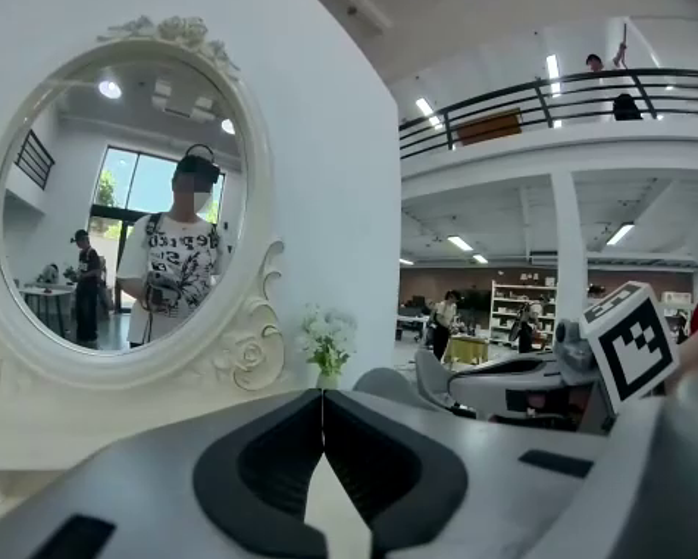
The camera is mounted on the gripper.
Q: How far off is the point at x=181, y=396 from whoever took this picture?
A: 29.4 cm, roughly.
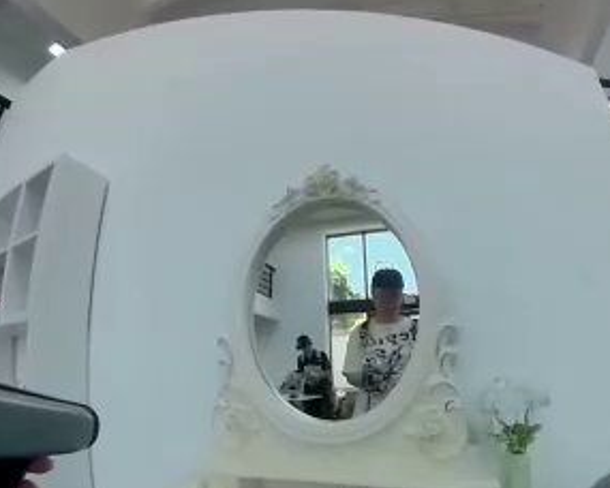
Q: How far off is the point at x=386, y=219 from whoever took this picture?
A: 80.7 cm, roughly.
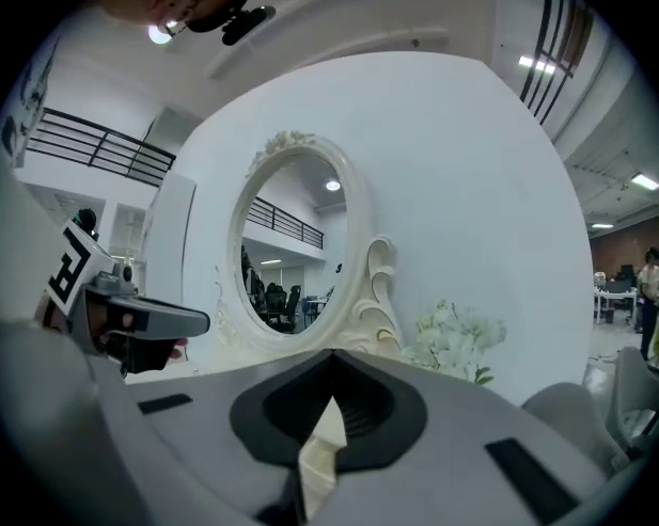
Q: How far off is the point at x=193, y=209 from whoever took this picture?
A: 91.6 cm, roughly.
